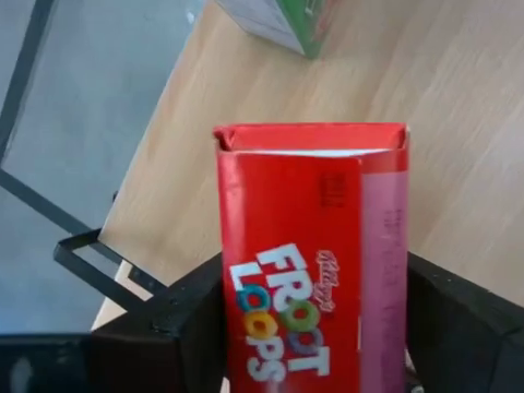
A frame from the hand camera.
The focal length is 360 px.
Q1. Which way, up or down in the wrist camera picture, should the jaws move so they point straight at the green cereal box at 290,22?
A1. Up

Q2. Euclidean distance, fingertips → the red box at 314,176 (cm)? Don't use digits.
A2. Five centimetres

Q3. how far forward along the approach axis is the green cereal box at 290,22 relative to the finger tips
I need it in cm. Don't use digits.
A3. Five centimetres

